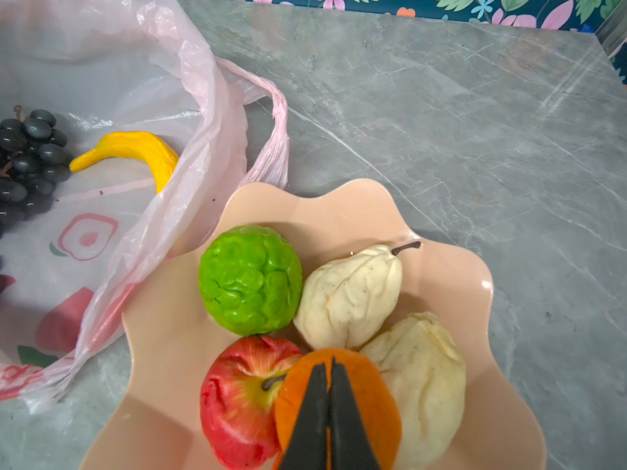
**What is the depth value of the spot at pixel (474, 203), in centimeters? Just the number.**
27

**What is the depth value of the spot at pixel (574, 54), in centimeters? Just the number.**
37

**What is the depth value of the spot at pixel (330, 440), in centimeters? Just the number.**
7

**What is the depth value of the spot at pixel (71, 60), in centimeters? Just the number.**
25

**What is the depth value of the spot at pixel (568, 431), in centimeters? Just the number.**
19

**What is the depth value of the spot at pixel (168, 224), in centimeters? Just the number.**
18

